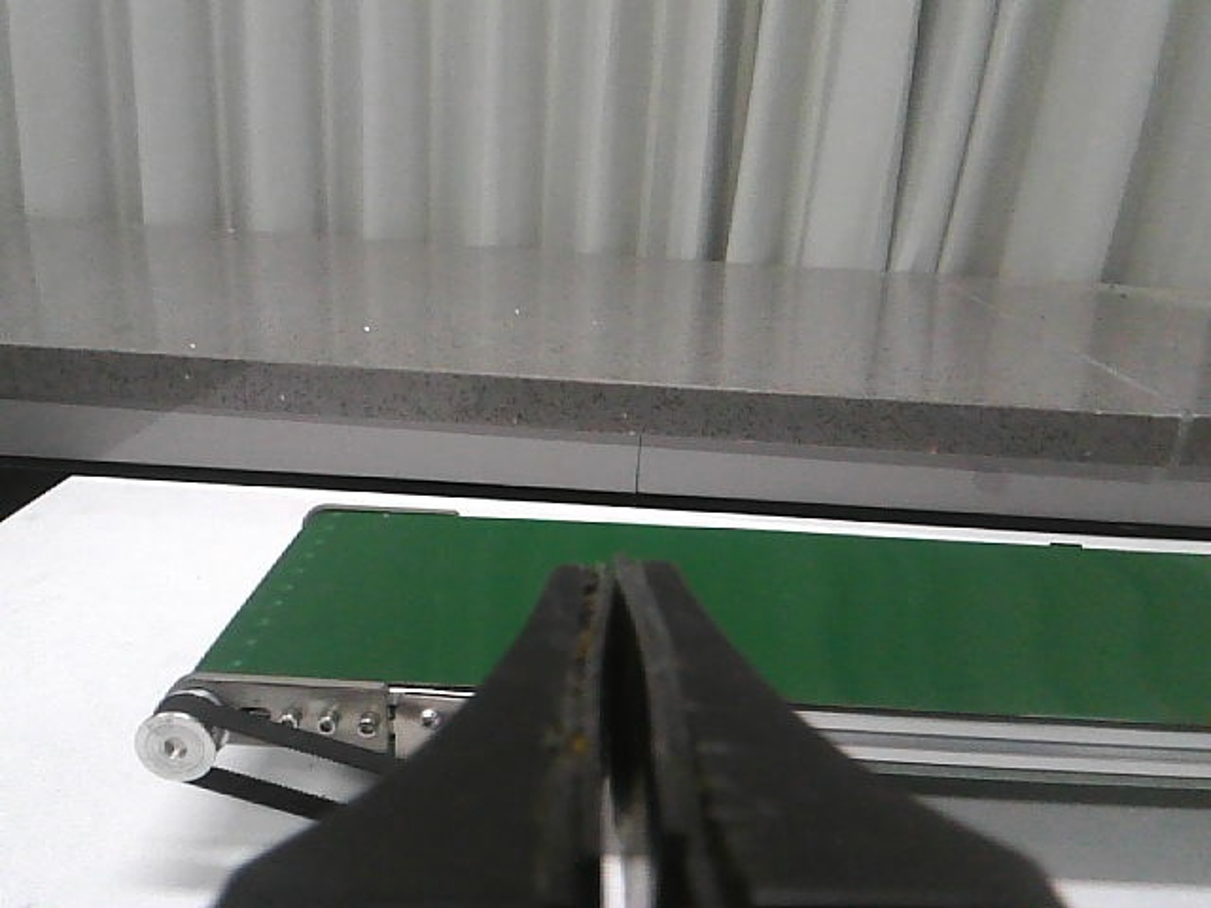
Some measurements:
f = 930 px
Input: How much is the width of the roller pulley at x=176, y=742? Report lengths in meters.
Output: 0.028 m.
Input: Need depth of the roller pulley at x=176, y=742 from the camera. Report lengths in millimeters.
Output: 321 mm.
